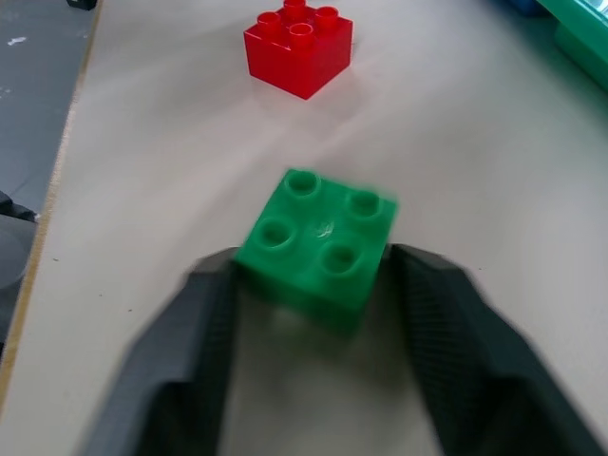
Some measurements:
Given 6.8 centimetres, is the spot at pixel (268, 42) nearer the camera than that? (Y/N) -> N
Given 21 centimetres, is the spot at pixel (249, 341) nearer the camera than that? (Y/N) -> Y
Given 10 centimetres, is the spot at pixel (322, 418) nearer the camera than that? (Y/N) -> Y
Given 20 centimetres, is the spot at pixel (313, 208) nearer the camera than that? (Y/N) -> Y
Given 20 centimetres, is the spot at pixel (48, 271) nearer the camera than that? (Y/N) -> Y
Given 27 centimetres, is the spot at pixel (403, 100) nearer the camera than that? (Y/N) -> Y
